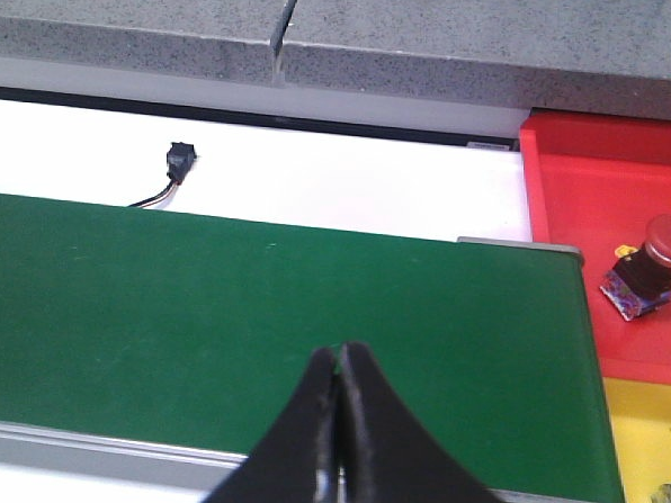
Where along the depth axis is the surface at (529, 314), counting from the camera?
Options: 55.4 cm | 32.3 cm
32.3 cm
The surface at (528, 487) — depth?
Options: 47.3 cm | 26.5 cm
26.5 cm
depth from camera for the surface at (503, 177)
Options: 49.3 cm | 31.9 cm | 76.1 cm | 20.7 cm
49.3 cm
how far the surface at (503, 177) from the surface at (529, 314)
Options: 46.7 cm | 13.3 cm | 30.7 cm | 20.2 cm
20.2 cm
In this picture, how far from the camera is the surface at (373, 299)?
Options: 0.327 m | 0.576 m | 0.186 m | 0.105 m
0.327 m
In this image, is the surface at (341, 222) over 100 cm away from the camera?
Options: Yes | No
No
